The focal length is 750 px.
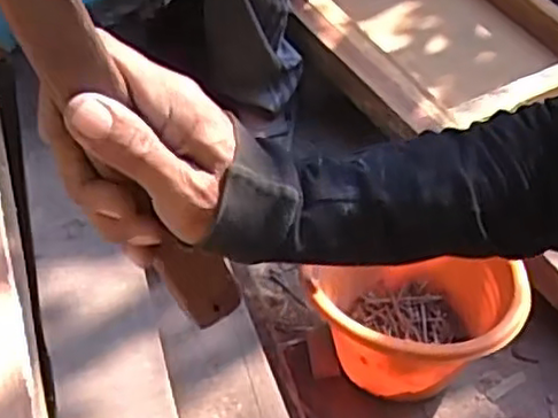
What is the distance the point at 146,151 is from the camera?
1.059ft

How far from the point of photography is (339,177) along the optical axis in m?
0.377

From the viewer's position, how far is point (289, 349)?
95.0cm

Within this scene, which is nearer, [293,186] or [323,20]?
[293,186]

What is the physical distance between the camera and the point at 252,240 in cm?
35.3

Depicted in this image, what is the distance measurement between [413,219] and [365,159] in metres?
0.042

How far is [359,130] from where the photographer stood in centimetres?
161.9

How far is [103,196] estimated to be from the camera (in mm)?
348

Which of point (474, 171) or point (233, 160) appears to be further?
point (474, 171)

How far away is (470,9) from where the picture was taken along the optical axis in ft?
4.459

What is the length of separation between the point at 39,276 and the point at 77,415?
0.175 m

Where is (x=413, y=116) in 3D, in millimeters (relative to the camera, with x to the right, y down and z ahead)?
(195, -133, 1072)

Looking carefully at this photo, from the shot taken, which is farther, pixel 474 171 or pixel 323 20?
pixel 323 20

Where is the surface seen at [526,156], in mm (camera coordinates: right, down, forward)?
(137, -29, 406)

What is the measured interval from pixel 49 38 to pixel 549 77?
0.995m

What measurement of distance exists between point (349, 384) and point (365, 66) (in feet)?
1.641

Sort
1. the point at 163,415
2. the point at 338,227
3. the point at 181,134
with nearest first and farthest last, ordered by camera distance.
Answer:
the point at 181,134 < the point at 338,227 < the point at 163,415

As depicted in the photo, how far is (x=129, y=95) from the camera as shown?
325 mm

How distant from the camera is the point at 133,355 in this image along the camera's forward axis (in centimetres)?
74.0

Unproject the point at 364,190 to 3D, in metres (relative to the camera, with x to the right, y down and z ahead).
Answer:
(0.044, -0.010, 0.380)

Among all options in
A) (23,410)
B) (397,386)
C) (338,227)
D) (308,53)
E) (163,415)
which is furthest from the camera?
(308,53)

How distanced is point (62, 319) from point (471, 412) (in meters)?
0.468

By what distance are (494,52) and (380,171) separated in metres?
0.960
